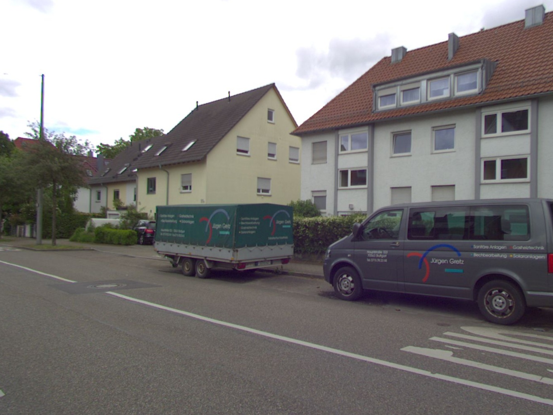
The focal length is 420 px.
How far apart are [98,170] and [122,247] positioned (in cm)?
4178

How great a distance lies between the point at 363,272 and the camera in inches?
317

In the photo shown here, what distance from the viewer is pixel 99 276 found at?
41.2 ft

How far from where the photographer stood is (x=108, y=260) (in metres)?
19.2

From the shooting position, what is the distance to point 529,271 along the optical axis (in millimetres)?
5933

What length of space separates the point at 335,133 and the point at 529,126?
9.88 metres

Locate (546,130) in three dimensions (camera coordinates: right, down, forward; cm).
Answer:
(1066, -295, 1570)

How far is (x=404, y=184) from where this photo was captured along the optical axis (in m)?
20.2

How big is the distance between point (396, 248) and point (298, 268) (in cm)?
615

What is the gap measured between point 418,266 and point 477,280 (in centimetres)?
109

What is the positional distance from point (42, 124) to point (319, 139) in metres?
17.4

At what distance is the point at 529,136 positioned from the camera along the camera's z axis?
16.0 meters

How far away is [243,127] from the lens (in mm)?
30581

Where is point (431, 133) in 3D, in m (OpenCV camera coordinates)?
(7.34, -3.42, 19.29)

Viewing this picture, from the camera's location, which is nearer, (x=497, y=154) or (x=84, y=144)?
(x=497, y=154)

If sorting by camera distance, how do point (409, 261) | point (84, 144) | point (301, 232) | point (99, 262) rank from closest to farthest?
point (409, 261)
point (301, 232)
point (99, 262)
point (84, 144)

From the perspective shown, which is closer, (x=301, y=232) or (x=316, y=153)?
(x=301, y=232)

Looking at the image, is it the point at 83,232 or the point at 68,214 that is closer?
the point at 83,232

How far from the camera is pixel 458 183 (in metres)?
18.2

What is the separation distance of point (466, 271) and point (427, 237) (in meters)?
0.88

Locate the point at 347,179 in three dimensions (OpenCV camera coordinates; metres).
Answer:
(3.92, -1.47, 22.50)

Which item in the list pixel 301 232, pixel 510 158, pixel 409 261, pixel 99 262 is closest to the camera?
pixel 409 261

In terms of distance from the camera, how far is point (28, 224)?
3887 cm
